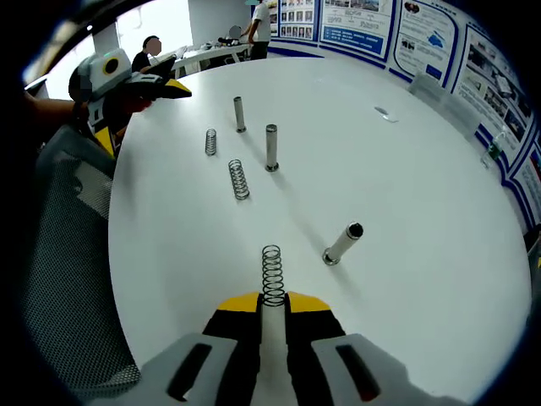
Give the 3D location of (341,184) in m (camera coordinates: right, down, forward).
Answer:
(0.081, -0.029, 0.200)

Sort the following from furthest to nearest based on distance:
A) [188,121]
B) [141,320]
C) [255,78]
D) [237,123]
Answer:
[255,78], [188,121], [237,123], [141,320]

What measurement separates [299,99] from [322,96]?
0.236 feet

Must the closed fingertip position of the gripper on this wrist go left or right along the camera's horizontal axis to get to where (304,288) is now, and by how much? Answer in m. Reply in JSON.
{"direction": "right", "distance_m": 0.022}

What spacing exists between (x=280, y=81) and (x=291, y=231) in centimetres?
45.3

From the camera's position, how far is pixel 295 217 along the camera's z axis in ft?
0.578

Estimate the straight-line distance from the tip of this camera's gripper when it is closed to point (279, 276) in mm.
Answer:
20

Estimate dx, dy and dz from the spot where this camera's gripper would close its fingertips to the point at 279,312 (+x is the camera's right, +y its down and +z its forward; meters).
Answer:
(0.001, 0.022, 0.003)

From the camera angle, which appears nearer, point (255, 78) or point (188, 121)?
point (188, 121)

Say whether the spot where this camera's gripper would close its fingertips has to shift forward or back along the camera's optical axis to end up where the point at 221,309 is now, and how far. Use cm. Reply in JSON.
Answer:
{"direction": "back", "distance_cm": 4.3}

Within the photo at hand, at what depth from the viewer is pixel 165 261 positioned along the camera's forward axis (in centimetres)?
14.9

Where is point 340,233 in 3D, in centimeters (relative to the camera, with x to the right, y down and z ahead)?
(6.6, 2.4, 16.7)

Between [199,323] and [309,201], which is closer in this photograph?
[199,323]

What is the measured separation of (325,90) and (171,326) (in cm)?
54.3

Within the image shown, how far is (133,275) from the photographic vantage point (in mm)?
137

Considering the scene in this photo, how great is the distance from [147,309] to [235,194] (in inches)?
6.16

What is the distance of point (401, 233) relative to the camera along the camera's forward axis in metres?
0.165

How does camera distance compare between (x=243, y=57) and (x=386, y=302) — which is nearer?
(x=386, y=302)

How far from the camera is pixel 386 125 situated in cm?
29.6

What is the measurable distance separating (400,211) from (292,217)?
138 mm

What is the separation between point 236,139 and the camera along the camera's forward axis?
0.809ft

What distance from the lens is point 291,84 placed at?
39.9 centimetres

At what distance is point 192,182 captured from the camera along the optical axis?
7.98 inches

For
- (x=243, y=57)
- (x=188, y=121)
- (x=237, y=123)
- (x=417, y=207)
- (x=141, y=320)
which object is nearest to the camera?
(x=141, y=320)

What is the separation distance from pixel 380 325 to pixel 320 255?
9.2 centimetres

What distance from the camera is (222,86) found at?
40.0cm

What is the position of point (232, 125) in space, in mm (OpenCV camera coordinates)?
(-70, -140, 271)
